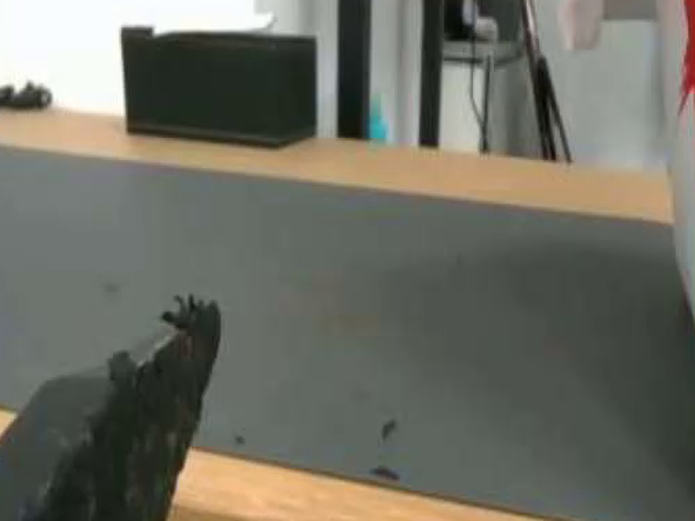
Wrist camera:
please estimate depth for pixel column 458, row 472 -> In camera coordinates, pixel column 458, row 472 has a depth of 0.261 metres.
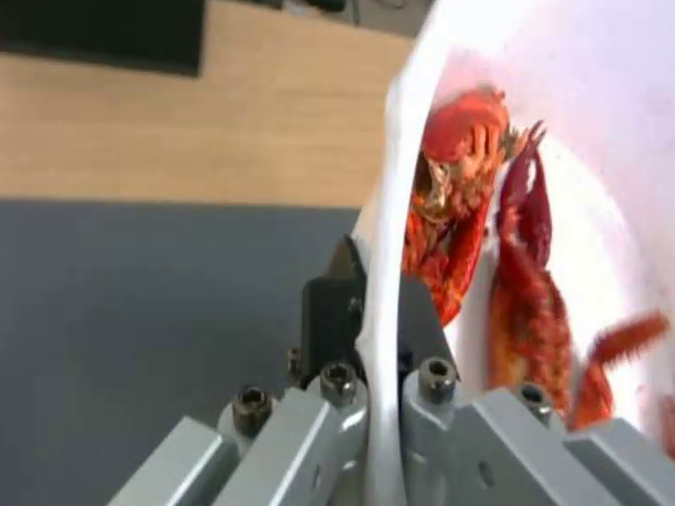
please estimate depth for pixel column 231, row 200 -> In camera coordinates, pixel column 231, row 200 has a depth of 0.435 metres.
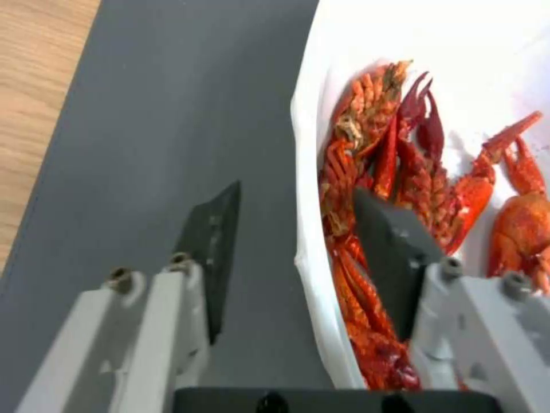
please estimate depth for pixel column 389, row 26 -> In camera coordinates, pixel column 389, row 26 has a depth of 0.149 metres.
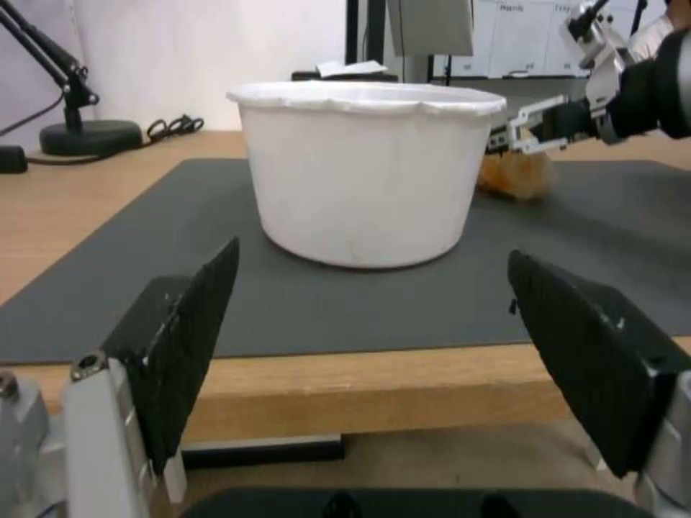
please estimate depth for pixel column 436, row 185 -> In camera coordinates, pixel column 436, row 185 has a depth of 0.256 metres.
